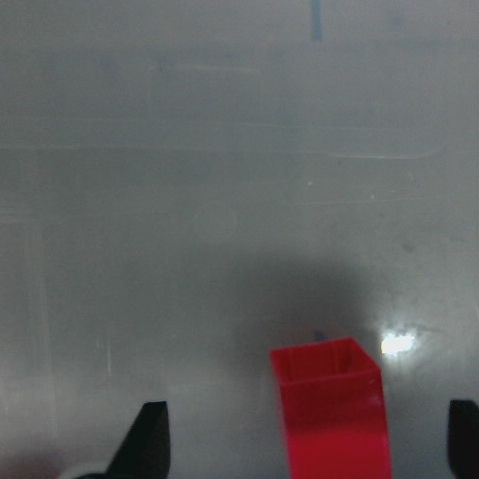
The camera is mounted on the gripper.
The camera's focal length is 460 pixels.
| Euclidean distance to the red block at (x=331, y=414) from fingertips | 2.6 centimeters |
